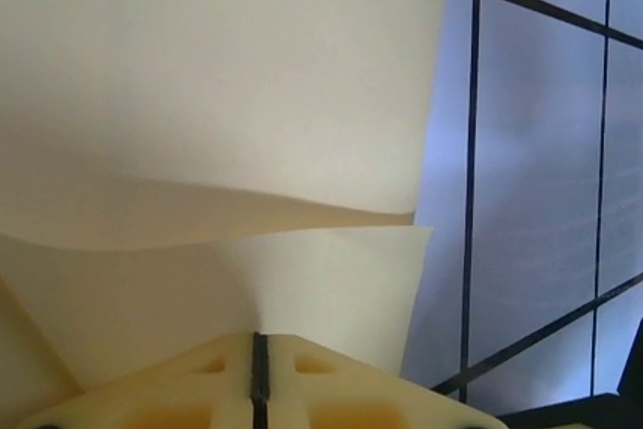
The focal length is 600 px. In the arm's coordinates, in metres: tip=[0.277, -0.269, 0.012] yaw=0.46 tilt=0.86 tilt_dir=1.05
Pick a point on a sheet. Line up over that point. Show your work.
Sheet: at (179, 6)
Spot straight below the gripper: (234, 351)
Offset right in the picture ≈ -0.012 m
Offset up in the picture ≈ 0.055 m
Picture right, in the arm's axes = (cos(yaw), sin(yaw)) = (cos(0.46), sin(0.46)) = (0.896, 0.444)
Picture up, in the arm's axes = (-sin(yaw), cos(yaw)) = (-0.444, 0.896)
Move = offset right × picture right + offset up × picture up = -0.012 × (0.896, 0.444) + 0.055 × (-0.444, 0.896) = (-0.035, 0.044) m
Target = tip + move = (0.277, -0.269) + (-0.035, 0.044) = (0.242, -0.225) m
Distance to move = √((-0.035)² + 0.044²) = 0.056 m
Lined up before moving (within 0.02 m)? 0.056 ≥ 0.02, so no
